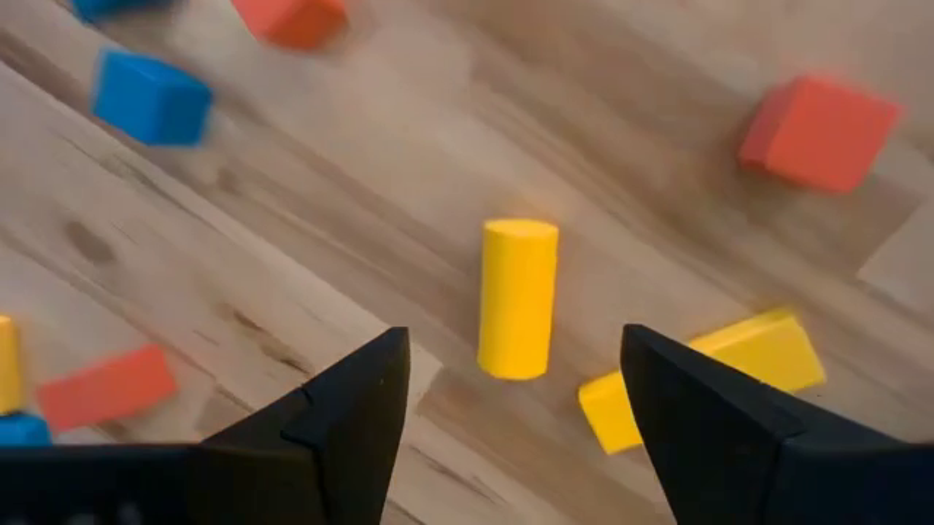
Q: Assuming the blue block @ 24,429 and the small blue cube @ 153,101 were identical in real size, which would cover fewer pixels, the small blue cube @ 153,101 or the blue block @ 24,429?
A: the blue block
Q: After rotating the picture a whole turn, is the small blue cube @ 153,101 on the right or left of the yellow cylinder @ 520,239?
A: left
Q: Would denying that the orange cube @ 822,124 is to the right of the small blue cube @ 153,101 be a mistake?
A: yes
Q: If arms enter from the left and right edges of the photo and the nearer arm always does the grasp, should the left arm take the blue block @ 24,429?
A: yes
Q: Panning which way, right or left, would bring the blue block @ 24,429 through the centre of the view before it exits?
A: left
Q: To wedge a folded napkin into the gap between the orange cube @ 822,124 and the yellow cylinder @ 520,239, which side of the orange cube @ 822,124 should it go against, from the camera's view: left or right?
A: left
